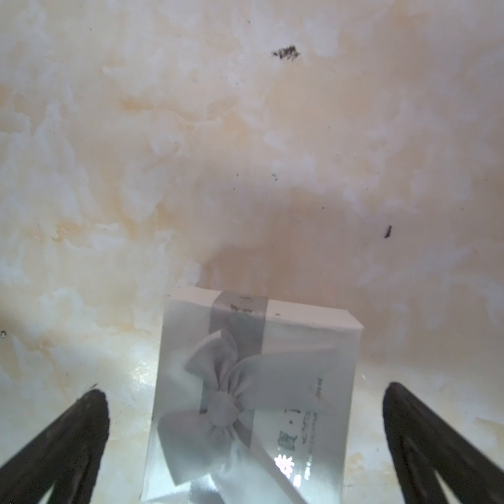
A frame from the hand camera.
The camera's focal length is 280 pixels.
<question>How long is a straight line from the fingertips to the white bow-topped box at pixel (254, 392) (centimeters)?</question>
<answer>0.4</answer>
